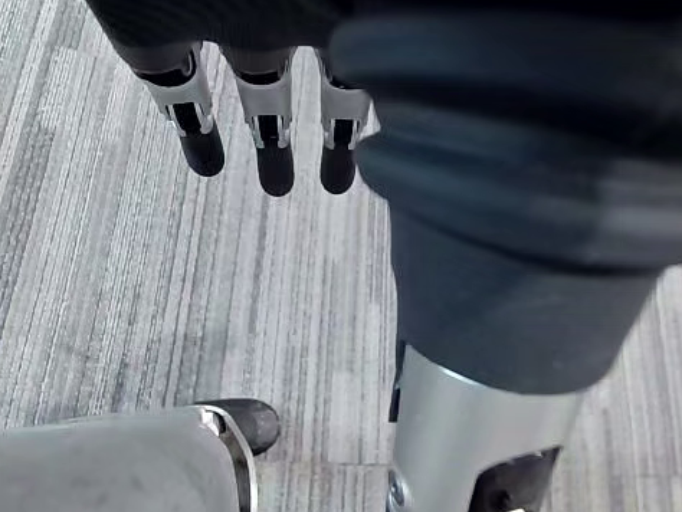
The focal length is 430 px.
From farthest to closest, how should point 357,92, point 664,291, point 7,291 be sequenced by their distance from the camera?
point 664,291 → point 7,291 → point 357,92

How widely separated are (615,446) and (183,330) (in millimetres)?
634

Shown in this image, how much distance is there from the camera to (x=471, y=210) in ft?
0.18

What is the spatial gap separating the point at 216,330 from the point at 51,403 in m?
0.17

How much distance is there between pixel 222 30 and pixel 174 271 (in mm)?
476

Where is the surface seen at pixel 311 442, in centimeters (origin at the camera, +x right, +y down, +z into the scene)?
(-3.4, 21.4, 50.8)

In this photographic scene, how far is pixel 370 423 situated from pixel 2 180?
498mm

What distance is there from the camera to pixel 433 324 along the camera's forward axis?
6.7 centimetres

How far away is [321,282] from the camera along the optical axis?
55.7cm

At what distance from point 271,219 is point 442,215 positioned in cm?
51.1

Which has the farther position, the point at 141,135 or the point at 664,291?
the point at 664,291

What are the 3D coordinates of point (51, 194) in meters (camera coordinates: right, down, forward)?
(-0.323, -0.069, 0.498)

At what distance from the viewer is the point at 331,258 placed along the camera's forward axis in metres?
0.57

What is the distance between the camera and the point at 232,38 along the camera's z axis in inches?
2.90

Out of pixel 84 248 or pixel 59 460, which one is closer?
pixel 59 460

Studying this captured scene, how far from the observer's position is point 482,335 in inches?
2.43

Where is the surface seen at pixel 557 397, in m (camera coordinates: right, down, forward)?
(0.033, 0.021, 0.065)

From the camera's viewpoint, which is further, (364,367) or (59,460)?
(364,367)

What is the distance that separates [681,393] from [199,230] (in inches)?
31.69

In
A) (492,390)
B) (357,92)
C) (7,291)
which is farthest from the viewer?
(7,291)

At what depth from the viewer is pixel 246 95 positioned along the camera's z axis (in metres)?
0.13

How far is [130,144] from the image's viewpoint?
0.53 meters

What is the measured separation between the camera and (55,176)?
1.648 feet
